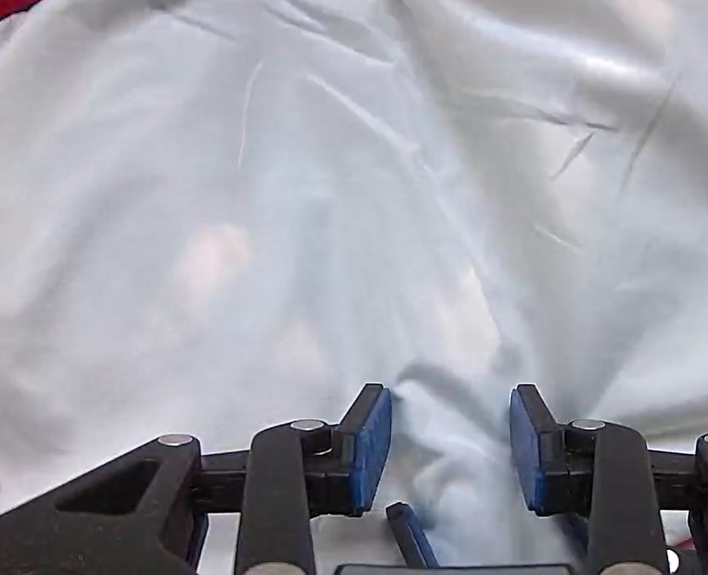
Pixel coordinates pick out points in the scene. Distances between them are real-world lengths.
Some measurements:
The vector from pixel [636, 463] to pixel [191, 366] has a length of 11.8 centimetres.
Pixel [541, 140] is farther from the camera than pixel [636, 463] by 7.9 centimetres.
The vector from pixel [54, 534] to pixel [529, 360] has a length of 12.3 centimetres.
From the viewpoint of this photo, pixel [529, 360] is 15.6 centimetres away.
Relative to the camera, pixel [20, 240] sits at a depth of 16.8 centimetres.
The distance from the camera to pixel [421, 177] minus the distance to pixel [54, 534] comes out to 10.7 centimetres.
